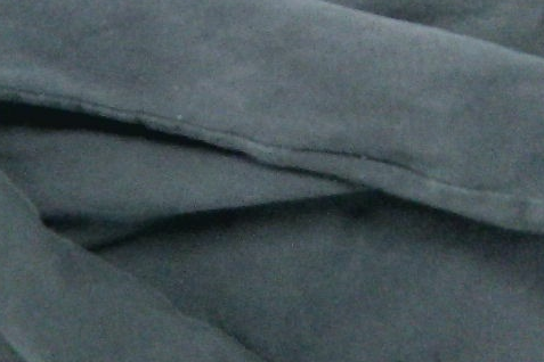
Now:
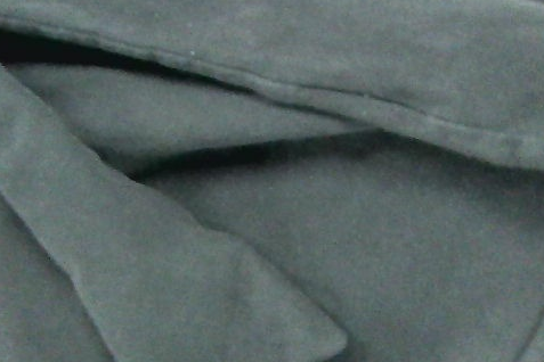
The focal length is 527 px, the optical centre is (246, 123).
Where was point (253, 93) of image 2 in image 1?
[244, 156]
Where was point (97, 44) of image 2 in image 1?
[79, 109]
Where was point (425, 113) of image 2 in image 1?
[426, 175]
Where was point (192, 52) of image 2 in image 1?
[179, 116]
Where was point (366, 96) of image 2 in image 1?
[363, 158]
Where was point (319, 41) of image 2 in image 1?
[312, 103]
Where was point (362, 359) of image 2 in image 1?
out of view
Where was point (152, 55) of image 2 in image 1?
[137, 119]
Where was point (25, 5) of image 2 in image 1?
[5, 73]
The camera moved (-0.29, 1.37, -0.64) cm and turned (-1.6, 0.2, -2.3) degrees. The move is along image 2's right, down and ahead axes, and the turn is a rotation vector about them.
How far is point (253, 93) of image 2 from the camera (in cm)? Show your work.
Match in image 1: (244, 156)
Lens distortion: small
Corrected for the turn = (244, 156) rotated by (1.6, -0.2, 2.3) degrees = (241, 141)
Disparity in y = 141 − 93 = 48 px
Pixels from centre = 141 − 123 = 18 px
Depth = (focal length × move down − pixels from centre × move ahead) ÷ disparity = (527 × 1.37 − 18 × (-0.64)) ÷ 48 = (721.99 − (-11.52)) ÷ 48 = 733.51 ÷ 48 = 15.3 cm
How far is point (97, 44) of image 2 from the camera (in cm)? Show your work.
Match in image 1: (79, 109)
Lens distortion: small
Corrected for the turn = (79, 109) rotated by (1.6, -0.2, 2.3) degrees = (78, 87)
Disparity in y = 87 − 44 = 43 px
Pixels from centre = 87 − 123 = -36 px
Depth = (focal length × move down − pixels from centre × move ahead) ÷ disparity = (527 × 1.37 − (-36) × (-0.64)) ÷ 43 = (721.99 − 23.04) ÷ 43 = 698.95 ÷ 43 = 16.3 cm
